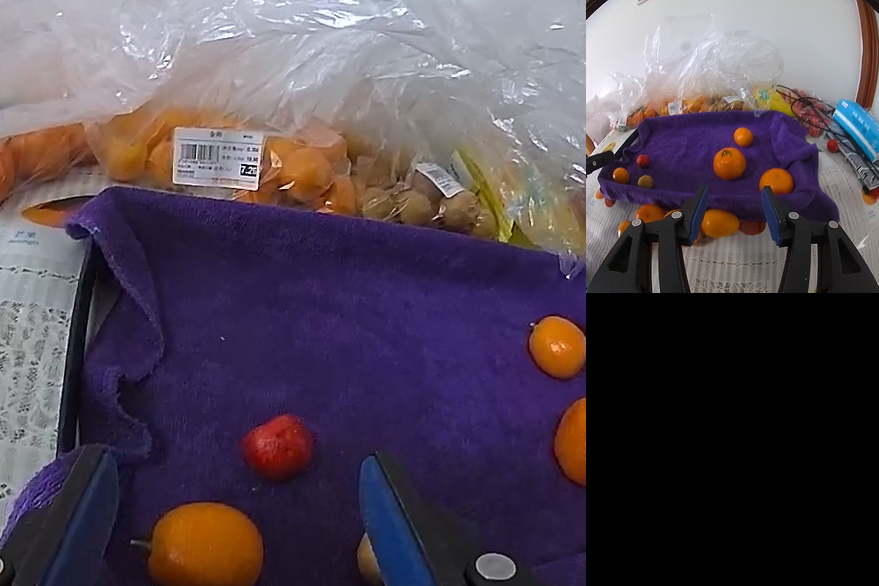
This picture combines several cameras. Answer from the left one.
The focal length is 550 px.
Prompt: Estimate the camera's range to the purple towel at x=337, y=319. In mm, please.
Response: Roughly 274 millimetres.

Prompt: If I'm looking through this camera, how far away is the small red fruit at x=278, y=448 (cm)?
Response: Roughly 18.1 centimetres.

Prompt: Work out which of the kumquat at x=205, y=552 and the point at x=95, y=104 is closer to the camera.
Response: The kumquat at x=205, y=552.

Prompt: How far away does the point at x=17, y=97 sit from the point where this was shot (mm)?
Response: Roughly 206 millimetres.

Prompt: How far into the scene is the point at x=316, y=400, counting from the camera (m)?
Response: Roughly 0.229 metres.

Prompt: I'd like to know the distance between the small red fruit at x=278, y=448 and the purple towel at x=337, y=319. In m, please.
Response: Roughly 0.105 metres.

